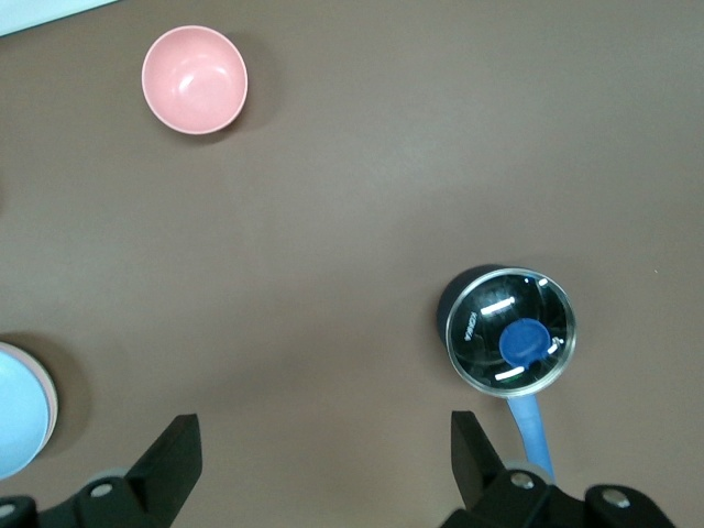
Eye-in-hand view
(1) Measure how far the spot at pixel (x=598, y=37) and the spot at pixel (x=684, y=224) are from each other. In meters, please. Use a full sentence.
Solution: Measured point to point, the spot at pixel (x=598, y=37) and the spot at pixel (x=684, y=224) are 0.302 meters apart.
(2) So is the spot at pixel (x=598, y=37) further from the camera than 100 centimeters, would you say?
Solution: No
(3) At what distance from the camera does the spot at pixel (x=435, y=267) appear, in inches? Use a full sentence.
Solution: The spot at pixel (x=435, y=267) has a depth from the camera of 25.0 inches.
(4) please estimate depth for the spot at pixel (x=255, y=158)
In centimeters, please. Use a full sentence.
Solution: The range from the camera to the spot at pixel (x=255, y=158) is 61.6 centimeters.
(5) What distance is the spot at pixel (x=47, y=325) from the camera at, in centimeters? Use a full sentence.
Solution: The z-distance from the camera to the spot at pixel (x=47, y=325) is 63.9 centimeters.
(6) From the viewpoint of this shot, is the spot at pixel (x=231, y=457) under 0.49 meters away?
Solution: No
